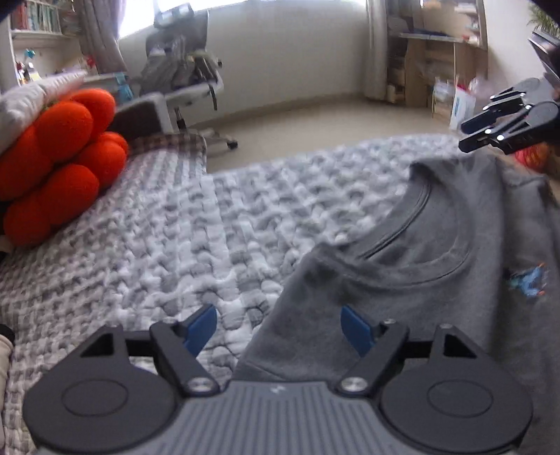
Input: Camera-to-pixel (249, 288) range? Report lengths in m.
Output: roughly 0.201 meters
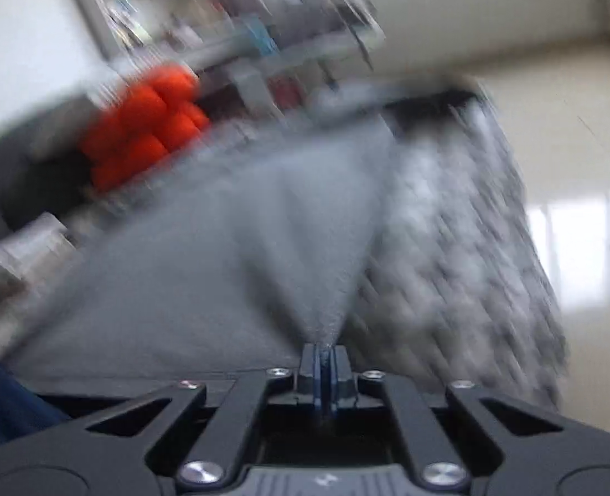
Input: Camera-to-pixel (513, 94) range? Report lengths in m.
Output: roughly 1.580 meters
